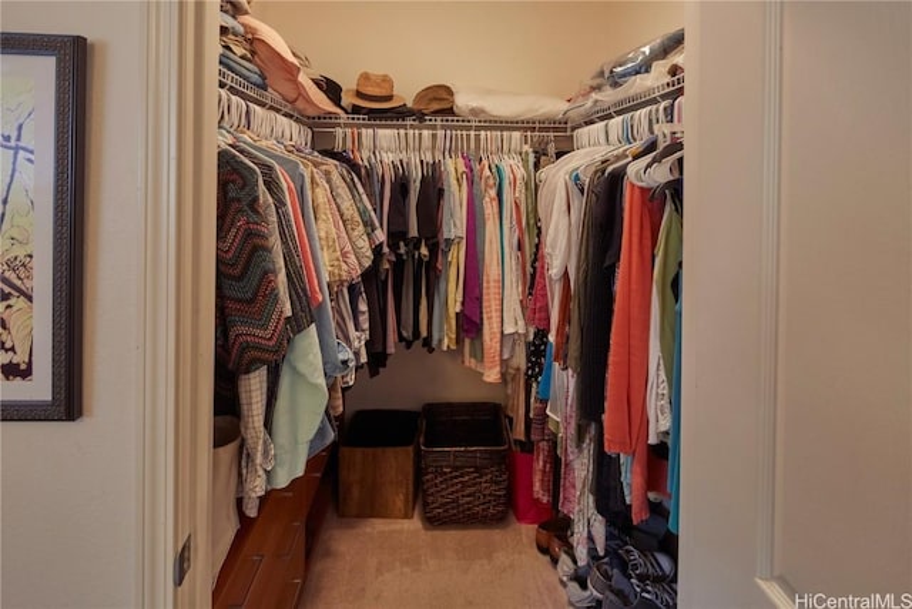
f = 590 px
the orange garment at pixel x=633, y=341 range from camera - 161.5 cm
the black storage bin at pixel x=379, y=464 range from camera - 278.5 cm
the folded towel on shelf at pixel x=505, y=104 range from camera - 270.6 cm
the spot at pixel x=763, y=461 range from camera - 100.1 cm
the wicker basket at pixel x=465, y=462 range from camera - 267.2 cm
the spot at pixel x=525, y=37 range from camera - 307.1 cm
